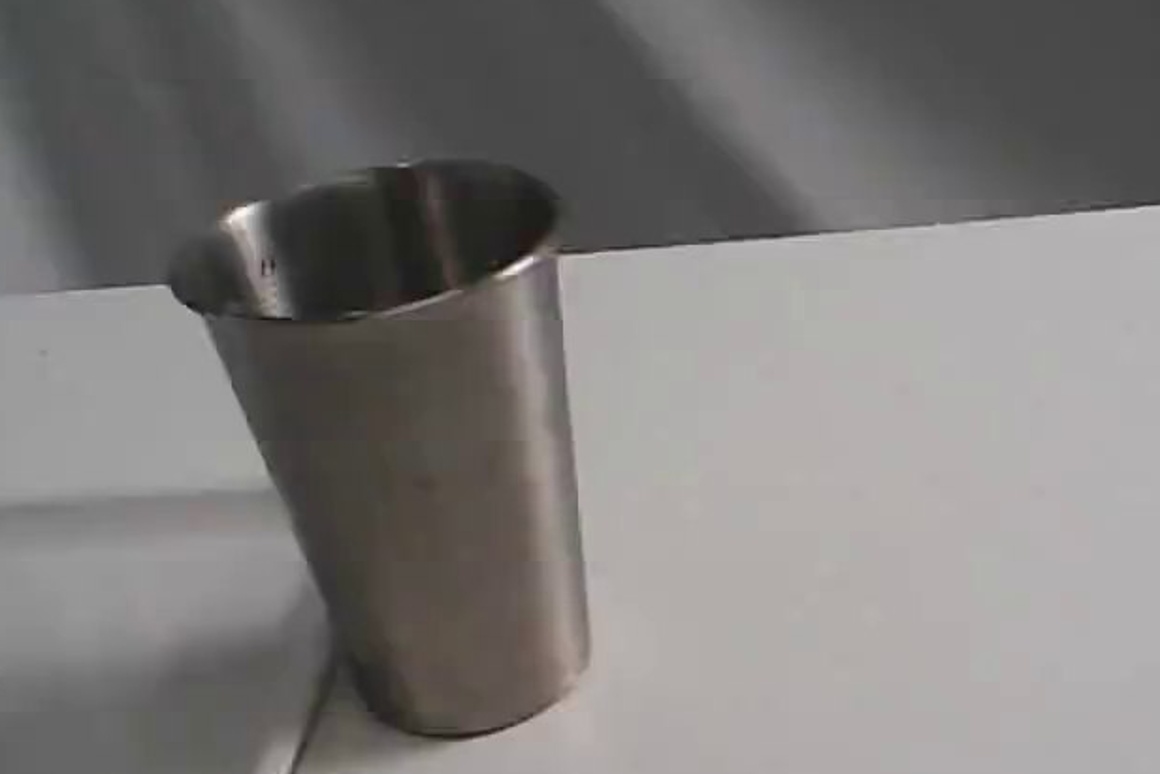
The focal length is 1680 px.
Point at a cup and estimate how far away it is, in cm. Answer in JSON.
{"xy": [445, 379], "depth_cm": 36.3}
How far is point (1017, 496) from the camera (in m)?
0.49
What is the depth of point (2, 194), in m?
1.02
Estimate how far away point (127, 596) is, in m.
0.49
